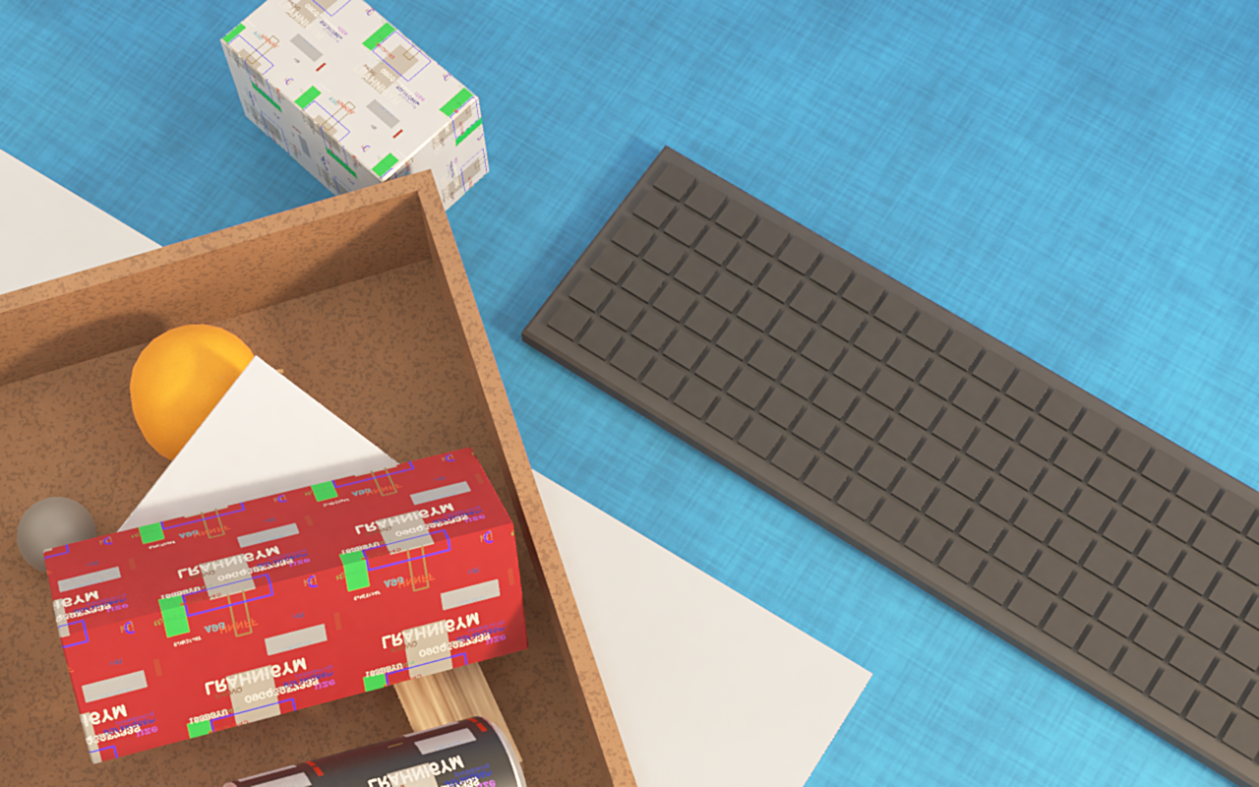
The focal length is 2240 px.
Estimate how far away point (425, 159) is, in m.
1.108
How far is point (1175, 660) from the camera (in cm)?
104.6
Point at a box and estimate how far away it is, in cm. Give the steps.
Location: (354, 97)
Edges: (253, 11), (461, 195)
Apparent size = √((461 − 253)² + (195 − 11)²) = 278 px
True size ≈ 13.9 cm
Depth = focal length × true size ÷ apparent size = 2240 × 13.9 ÷ 278 = 112.0 cm
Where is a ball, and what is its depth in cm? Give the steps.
Location: (52, 528)
Edges: (21, 552), (82, 507)
Apparent size = √((82 − 21)² + (552 − 507)²) = 76 px
True size ≈ 3.5 cm
Depth = focal length × true size ÷ apparent size = 2240 × 3.5 ÷ 76 = 103.2 cm
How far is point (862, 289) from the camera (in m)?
1.126
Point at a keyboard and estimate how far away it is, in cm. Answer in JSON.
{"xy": [928, 451], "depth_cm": 109.0}
